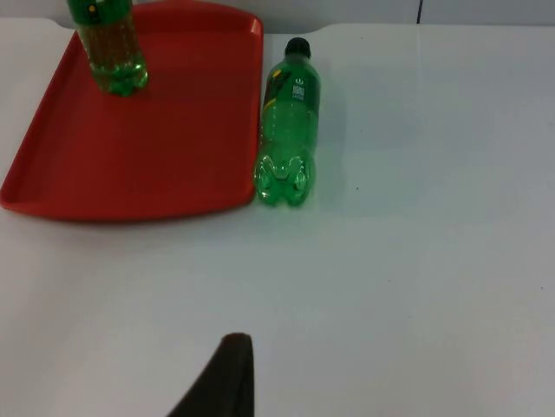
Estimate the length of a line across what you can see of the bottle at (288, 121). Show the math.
Real size ≈ 5.7 cm
Edges: (261, 120), (318, 123)
Size in pixels = √((318 - 261)² + (123 - 120)²) = 57 px
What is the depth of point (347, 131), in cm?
58.3
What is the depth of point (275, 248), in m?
0.48
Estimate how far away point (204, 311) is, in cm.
44.5
